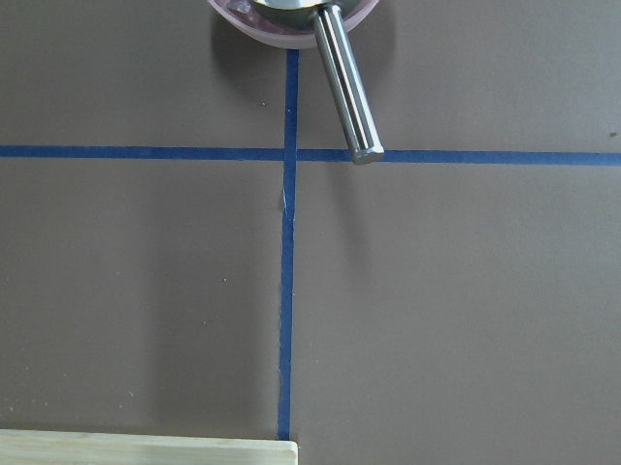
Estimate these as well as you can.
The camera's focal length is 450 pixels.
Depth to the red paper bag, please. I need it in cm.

not in this picture

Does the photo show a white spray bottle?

no

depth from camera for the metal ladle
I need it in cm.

25.8

